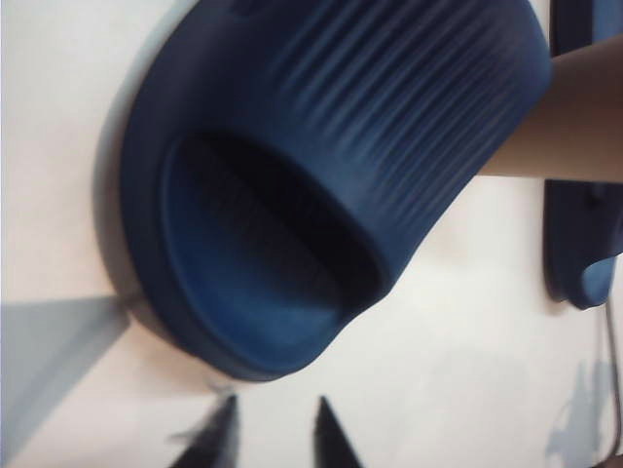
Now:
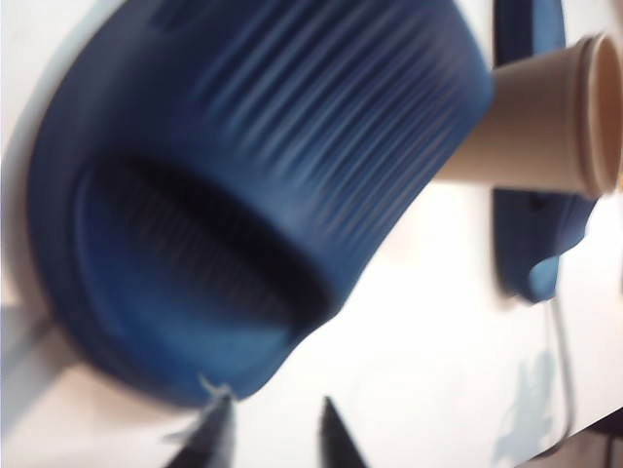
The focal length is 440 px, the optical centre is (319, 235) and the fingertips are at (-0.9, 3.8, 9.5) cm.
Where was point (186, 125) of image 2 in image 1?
[262, 102]
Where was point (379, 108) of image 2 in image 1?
[440, 85]
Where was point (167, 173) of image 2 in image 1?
[241, 149]
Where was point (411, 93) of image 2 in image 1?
[472, 69]
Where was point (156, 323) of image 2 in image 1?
[222, 291]
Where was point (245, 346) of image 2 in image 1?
[298, 321]
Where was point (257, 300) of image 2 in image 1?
[311, 277]
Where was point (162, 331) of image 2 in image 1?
[226, 300]
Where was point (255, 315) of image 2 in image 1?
[308, 292]
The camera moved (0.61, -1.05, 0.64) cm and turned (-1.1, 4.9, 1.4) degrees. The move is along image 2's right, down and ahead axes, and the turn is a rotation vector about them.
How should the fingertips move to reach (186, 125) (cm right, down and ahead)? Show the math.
Same point in image 1: (262, 102)
Lens distortion: small
Without the rotation = (262, 102) rotated by (1.1, -4.9, -1.4) degrees = (219, 93)
Parallax in x = 219 - 186 = 33 px
Pixels from centre = 219 - 319 = -100 px
Depth = (focal length * move right - pixels from centre * move ahead) / parallax = (440 * 0.61 - (-100) * 0.64) / 33 = (268.4 - (-64)) / 33 = 332.4 / 33 = 10.1 cm
Right of the camera = (x - centre x) * depth / focal length = (186 - 319) * 10.1 / 440 = -3.1 cm
Down from the camera = (y - centre y) * depth / focal length = (125 - 235) * 10.1 / 440 = -2.5 cm
From the fingertips = (right, down, depth) - fingertips = (-3.1, -2.5, 10.1) - (-0.9, 3.8, 9.5) = (-2.2, -6.3, 0.6) cm
Between the fingers? no
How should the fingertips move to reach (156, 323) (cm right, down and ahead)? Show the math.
Same point in image 1: (222, 291)
Lens distortion: small
Without the rotation = (222, 291) rotated by (1.1, -4.9, -1.4) degrees = (183, 286)
Parallax in y = 286 - 323 = -37 px
Pixels from centre = 286 - 235 = 51 px
Depth = (focal length * move down - pixels from centre * move ahead) / parallax = (440 * (-1.05) - 51 * 0.64) / (-37) = (-462 - 32.64) / (-37) = -494.64 / (-37) = 13.4 cm
Right of the camera = (x - centre x) * depth / focal length = (156 - 319) * 13.4 / 440 = -5.0 cm
Down from the camera = (y - centre y) * depth / focal length = (323 - 235) * 13.4 / 440 = 2.7 cm
From the fingertips = (right, down, depth) - fingertips = (-5.0, 2.7, 13.4) - (-0.9, 3.8, 9.5) = (-4.1, -1.1, 3.9) cm
Between the fingers? no
